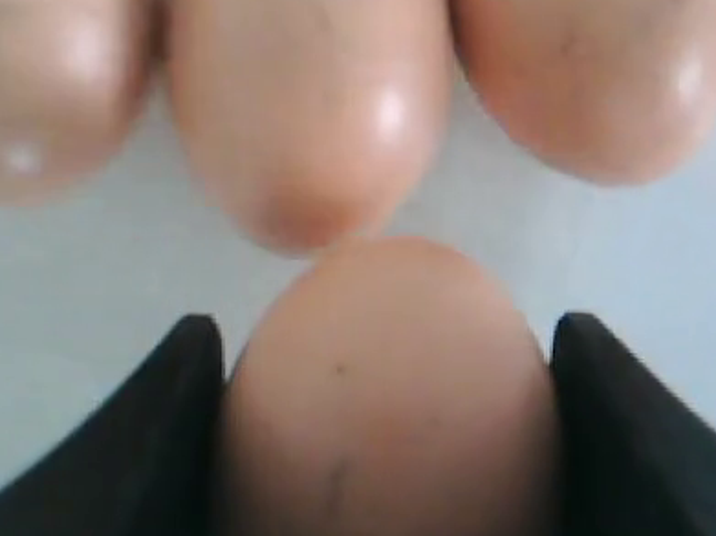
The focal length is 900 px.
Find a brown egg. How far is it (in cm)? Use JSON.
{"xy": [389, 456], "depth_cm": 8.5}
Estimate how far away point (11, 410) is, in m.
0.16
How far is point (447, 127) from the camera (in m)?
0.16
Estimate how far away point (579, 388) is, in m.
0.10
